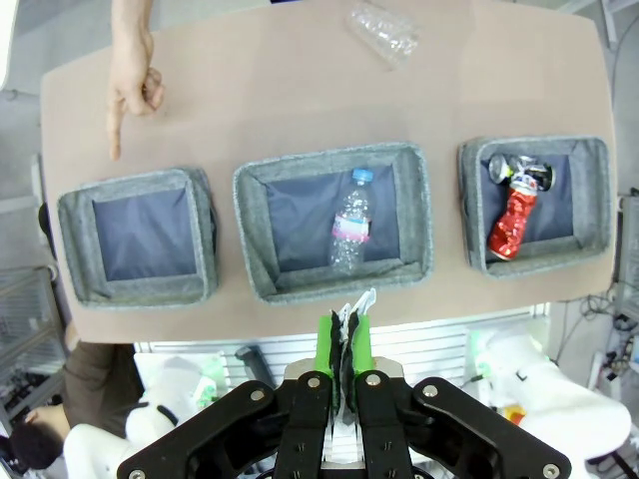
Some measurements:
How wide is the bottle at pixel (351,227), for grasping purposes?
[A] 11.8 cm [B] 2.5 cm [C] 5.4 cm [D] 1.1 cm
C
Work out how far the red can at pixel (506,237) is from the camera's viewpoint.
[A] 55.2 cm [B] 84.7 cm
A
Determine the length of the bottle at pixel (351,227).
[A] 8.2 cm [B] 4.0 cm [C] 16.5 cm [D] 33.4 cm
C
